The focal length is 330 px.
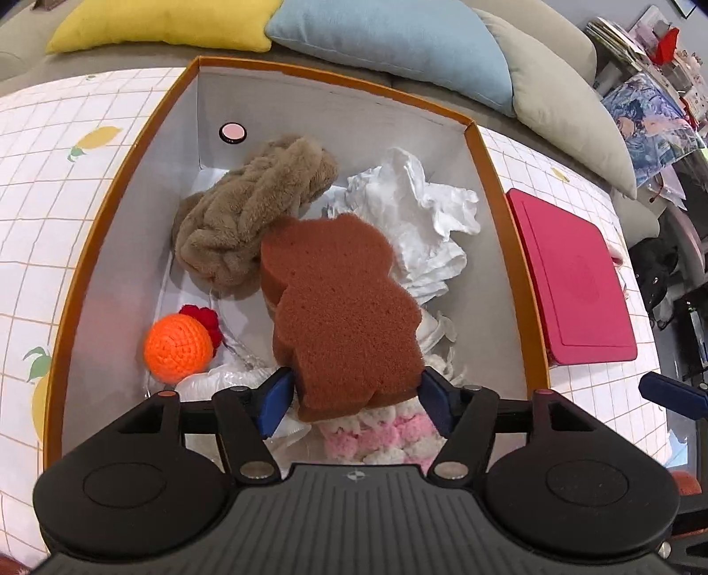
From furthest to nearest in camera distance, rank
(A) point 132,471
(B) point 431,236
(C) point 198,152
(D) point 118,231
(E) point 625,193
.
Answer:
(E) point 625,193 → (C) point 198,152 → (B) point 431,236 → (D) point 118,231 → (A) point 132,471

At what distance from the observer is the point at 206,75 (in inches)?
6.81

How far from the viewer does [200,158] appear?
0.245 meters

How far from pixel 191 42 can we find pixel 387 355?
0.497 m

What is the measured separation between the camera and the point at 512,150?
44.9 cm

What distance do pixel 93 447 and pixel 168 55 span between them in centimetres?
52.2

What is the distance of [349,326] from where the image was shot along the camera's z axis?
14.3 cm

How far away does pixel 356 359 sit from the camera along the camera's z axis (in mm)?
134

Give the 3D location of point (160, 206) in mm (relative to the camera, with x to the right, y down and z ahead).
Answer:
(-124, -56, 177)

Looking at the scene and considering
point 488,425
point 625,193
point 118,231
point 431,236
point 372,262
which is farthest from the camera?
point 625,193

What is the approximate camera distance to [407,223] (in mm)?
202

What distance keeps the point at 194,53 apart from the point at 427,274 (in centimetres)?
46.3

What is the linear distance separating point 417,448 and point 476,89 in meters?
0.533

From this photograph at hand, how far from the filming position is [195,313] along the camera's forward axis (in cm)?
18.5

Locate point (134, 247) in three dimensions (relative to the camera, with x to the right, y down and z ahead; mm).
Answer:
(-117, -25, 144)

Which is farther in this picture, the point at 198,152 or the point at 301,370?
the point at 198,152

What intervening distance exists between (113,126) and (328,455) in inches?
14.97

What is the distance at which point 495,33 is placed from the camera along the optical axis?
1.614ft

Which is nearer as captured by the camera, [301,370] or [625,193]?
[301,370]

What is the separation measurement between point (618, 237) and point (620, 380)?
1.078 feet

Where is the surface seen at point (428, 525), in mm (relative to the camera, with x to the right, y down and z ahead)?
(12, 40, 46)

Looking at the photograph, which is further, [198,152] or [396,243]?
[198,152]

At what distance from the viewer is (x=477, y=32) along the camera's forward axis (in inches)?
17.50
